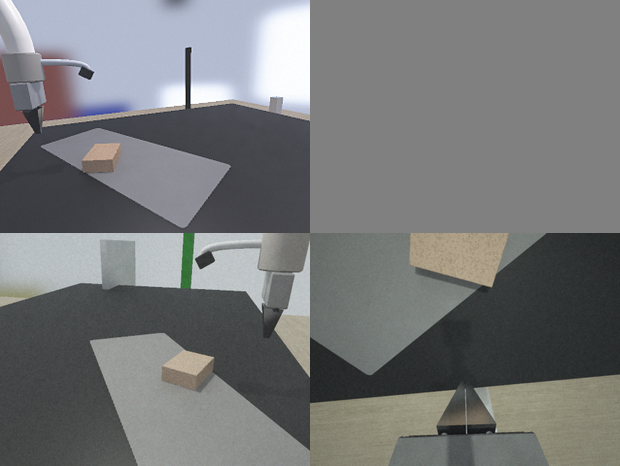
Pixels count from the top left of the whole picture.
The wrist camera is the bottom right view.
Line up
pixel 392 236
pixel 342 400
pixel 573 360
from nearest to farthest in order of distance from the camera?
pixel 392 236 → pixel 573 360 → pixel 342 400

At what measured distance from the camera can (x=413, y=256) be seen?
16.8 cm

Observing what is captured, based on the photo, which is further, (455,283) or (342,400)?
(342,400)

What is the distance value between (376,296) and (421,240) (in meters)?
0.116

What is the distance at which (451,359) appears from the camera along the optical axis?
0.952 feet

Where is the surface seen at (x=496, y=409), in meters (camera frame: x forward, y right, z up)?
(1.793, 0.396, -0.752)

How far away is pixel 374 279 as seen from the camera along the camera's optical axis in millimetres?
210

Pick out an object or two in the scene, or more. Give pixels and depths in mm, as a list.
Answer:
- box [459, 254]: 168 mm

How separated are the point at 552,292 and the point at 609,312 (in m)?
0.114

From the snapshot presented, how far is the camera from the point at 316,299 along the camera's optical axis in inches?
8.75

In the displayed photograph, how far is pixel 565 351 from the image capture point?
0.286 m

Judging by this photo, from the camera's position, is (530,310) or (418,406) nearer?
(530,310)

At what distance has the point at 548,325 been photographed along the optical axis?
0.843 ft

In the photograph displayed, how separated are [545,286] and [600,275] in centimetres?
8.0

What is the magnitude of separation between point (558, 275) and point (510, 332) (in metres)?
0.109

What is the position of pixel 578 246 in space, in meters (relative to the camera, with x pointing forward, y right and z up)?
(0.198, 0.157, 0.141)

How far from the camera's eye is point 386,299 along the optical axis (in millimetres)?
225

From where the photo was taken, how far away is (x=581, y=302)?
237mm
